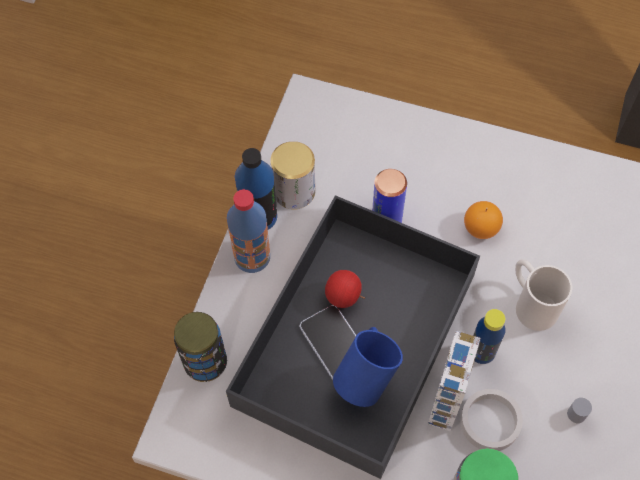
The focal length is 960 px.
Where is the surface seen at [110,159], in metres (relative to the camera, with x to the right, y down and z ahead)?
(-0.543, -0.209, 2.476)

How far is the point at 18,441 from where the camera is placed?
2.129 metres

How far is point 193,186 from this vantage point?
2436 mm

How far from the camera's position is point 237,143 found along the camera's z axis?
98.27 inches

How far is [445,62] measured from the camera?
2.615 metres

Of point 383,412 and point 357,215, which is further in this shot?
point 357,215

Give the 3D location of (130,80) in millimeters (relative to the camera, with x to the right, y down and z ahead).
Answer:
(-514, -433, 2594)

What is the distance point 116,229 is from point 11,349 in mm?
383

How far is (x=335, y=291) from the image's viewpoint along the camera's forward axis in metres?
1.531

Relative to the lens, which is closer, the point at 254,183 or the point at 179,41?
the point at 254,183

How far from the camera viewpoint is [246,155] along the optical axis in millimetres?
1492

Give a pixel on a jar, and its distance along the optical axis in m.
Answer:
(200, 346), 1.410 m

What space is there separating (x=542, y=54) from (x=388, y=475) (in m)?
1.546

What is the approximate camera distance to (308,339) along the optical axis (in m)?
1.543

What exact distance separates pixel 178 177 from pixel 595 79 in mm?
1150

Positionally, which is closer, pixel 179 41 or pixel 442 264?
pixel 442 264

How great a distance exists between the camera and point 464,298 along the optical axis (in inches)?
62.47

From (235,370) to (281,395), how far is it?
0.086 meters
